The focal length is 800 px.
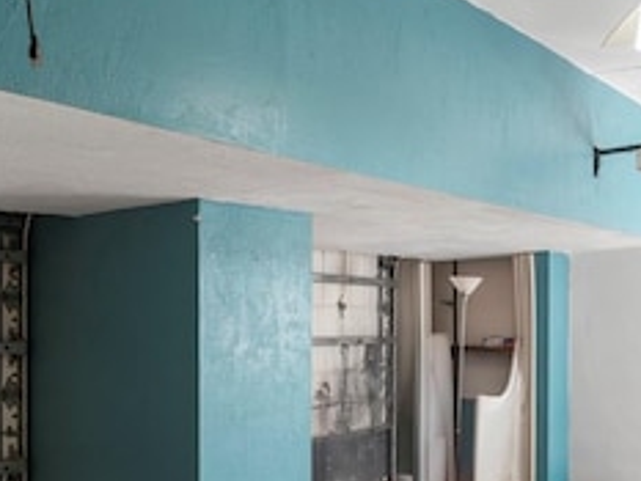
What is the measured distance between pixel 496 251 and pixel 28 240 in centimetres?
340

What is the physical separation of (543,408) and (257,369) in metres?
3.19

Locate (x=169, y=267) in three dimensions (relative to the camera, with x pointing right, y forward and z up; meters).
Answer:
(-0.68, 3.86, -0.14)

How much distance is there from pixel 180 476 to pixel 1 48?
2143 mm

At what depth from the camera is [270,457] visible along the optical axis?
155 inches

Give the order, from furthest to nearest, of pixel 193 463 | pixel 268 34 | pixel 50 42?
pixel 193 463 > pixel 268 34 > pixel 50 42

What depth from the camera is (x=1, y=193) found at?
12.4ft

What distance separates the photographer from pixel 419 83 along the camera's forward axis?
11.5 feet

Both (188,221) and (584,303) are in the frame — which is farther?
(584,303)

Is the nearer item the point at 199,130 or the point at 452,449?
the point at 199,130

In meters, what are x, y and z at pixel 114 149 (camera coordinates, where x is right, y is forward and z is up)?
(-0.68, 2.89, 0.29)

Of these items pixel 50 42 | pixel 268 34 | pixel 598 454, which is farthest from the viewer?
pixel 598 454

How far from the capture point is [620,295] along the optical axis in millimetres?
6137

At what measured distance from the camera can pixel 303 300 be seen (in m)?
4.19

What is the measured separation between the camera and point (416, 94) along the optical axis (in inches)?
138

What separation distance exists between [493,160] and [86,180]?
1.88 meters

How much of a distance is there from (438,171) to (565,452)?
3.69 m

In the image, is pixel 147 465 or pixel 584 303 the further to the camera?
pixel 584 303

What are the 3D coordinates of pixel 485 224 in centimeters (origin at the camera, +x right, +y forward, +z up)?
(98, 466, 9)

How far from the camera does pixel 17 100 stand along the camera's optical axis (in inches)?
91.9

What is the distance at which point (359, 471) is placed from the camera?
620 cm

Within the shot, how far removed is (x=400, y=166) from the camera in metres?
3.40

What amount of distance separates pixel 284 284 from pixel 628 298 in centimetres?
328
